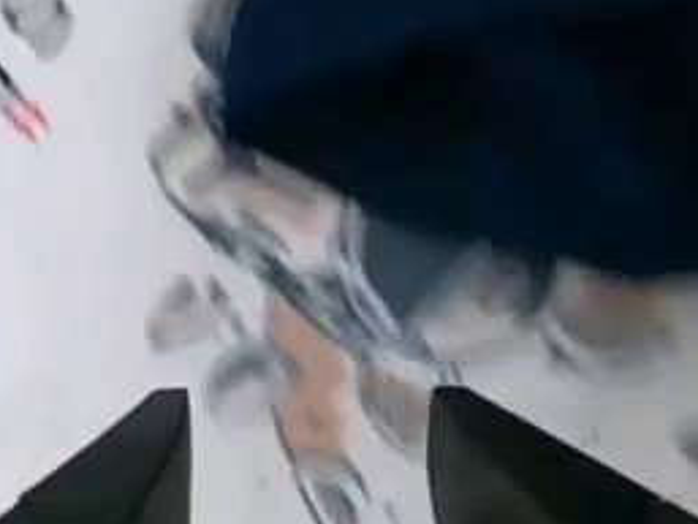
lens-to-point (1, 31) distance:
19.7cm
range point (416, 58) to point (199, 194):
5.1cm
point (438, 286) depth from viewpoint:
16.2cm
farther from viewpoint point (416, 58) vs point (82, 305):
point (82, 305)
